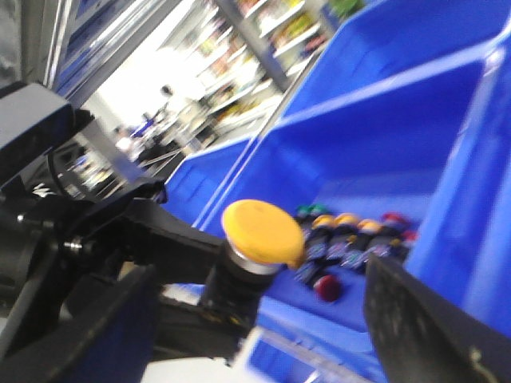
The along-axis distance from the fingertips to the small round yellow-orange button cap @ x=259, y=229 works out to 4.4cm.
